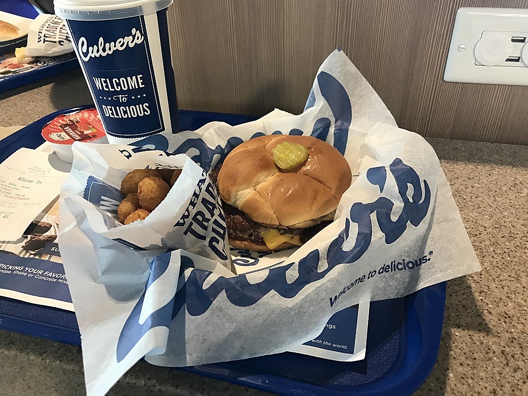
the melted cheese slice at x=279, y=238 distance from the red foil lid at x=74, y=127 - 27.3 cm.
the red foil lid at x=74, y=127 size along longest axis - 6.6 cm.
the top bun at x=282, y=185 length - 11.7 cm.
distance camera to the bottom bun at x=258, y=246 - 50.9 cm.
